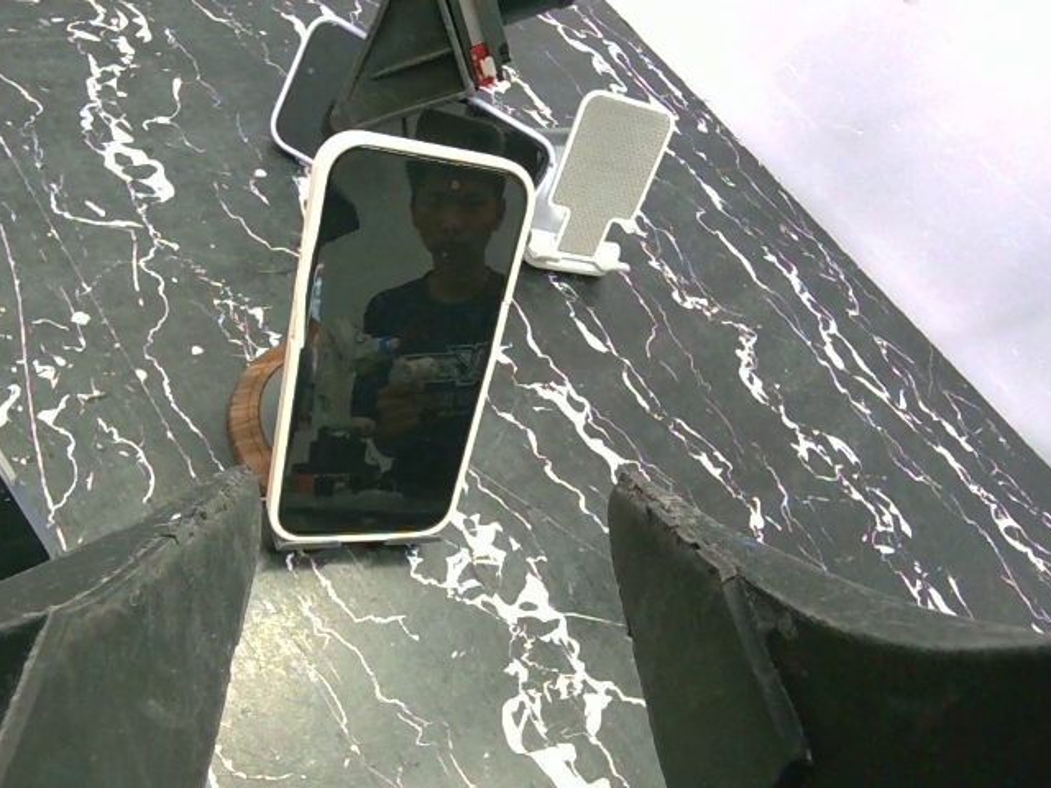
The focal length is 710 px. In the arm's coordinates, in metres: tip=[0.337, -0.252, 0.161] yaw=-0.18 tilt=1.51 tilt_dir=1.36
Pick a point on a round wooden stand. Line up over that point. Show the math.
Round wooden stand: pixel (250, 444)
Where the gripper would land: (276, 666)
Gap right in the picture ≈ -0.023 m
Gap up in the picture ≈ 0.084 m
Picture right, in the arm's axes = (cos(yaw), sin(yaw)) = (cos(-0.18), sin(-0.18)) = (0.984, -0.179)
Picture up, in the arm's axes = (-sin(yaw), cos(yaw)) = (0.179, 0.984)
Move = gap right * picture right + gap up * picture up = -0.023 * (0.984, -0.179) + 0.084 * (0.179, 0.984) = (-0.008, 0.087) m
Target = tip + move = (0.337, -0.252) + (-0.008, 0.087) = (0.329, -0.165) m
Distance to move = sqrt((-0.008)^2 + 0.087^2) = 0.087 m
Lined up before moving (within 0.02 m)? 0.087 >= 0.02, so no
